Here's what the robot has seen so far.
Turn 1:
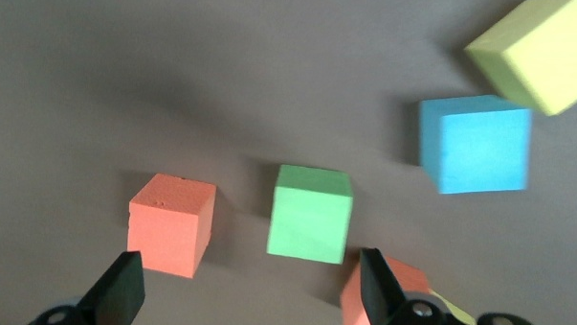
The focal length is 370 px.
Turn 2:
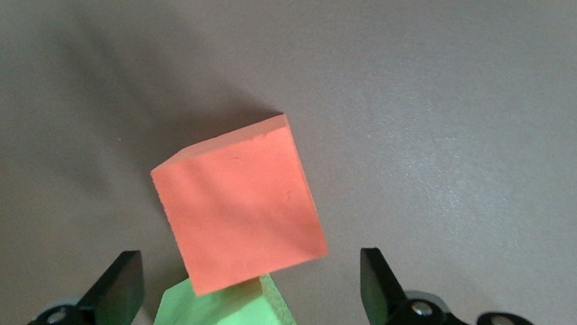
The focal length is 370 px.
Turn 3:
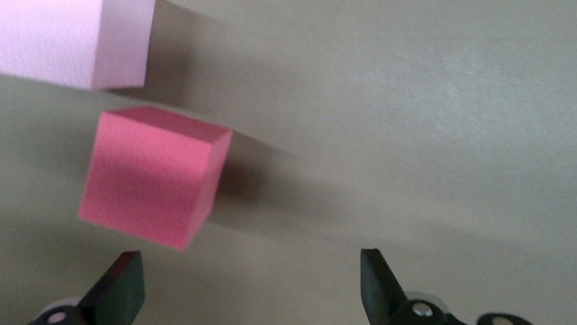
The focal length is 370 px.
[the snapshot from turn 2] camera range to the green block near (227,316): 16.1 cm.
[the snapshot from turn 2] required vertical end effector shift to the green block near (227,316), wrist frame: Down by 2.5 cm.
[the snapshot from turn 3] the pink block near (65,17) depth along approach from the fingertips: 2.4 cm.
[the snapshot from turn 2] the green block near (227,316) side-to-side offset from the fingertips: Left by 1.1 cm.
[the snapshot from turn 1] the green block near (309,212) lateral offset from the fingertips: Right by 3.7 cm.
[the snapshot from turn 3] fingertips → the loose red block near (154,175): 6.6 cm.
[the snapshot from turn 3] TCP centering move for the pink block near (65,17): Left by 8.9 cm; up by 10.6 cm.
